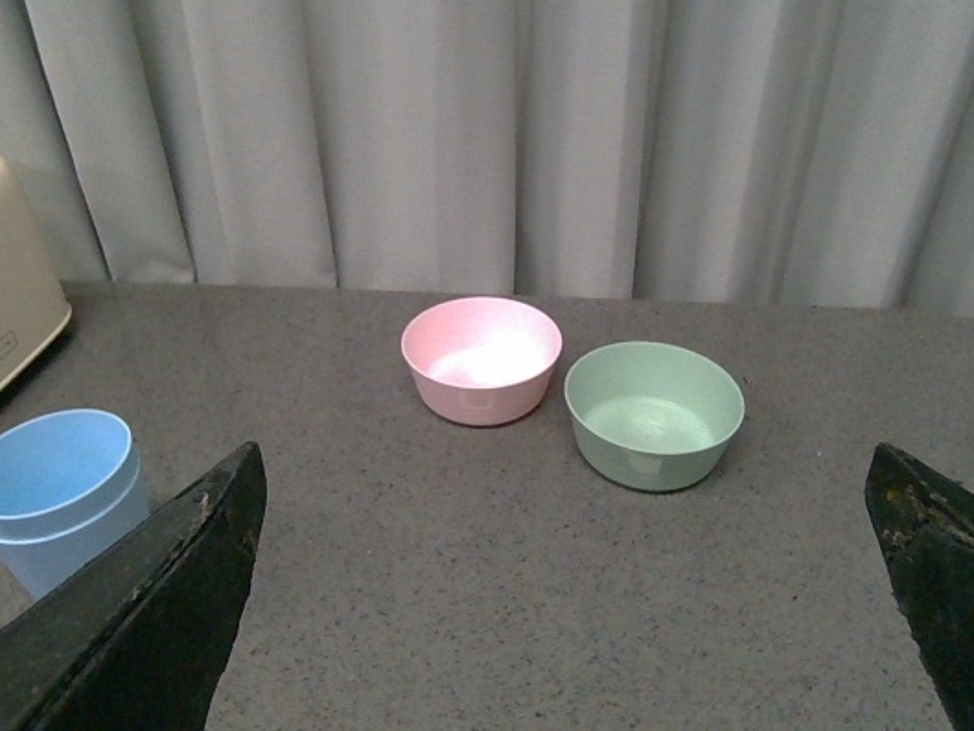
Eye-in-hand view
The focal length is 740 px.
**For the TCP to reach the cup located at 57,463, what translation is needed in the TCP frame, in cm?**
left by 24.3 cm, down by 20.4 cm, forward by 21.9 cm

